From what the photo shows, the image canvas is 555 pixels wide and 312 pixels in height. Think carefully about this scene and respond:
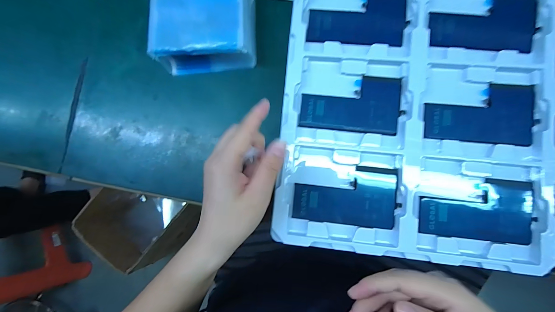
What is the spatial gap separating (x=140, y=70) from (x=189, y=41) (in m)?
0.098

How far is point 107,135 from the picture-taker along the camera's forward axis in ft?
1.133

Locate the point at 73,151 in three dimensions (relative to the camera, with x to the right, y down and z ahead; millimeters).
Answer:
(-288, -6, 350)

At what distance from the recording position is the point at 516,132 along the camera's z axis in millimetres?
263

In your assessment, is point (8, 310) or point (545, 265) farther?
point (8, 310)

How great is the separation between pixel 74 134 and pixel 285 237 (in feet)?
1.082

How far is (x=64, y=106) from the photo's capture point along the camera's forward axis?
355 millimetres

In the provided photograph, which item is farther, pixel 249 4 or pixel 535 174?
pixel 249 4

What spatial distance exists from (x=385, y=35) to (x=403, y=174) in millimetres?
158

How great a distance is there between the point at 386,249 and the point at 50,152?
457 mm

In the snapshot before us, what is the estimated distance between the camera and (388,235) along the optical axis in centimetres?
26.6

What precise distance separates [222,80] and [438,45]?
0.266 m

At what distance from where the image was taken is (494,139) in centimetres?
26.3

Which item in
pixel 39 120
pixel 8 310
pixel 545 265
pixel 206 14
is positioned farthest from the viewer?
pixel 8 310

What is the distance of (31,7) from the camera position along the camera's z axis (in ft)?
1.253

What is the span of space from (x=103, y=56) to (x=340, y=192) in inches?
15.14

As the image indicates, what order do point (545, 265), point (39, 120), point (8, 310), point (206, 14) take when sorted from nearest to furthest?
point (545, 265)
point (206, 14)
point (39, 120)
point (8, 310)

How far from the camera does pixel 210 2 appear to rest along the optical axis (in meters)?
0.318

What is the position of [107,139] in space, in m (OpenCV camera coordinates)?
(-0.236, -0.023, 0.344)

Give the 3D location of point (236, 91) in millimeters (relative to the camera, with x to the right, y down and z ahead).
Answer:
(-57, -89, 344)

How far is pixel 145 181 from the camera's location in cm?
33.9

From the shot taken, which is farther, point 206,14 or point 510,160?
point 206,14

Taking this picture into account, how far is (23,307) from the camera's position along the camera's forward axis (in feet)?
3.255
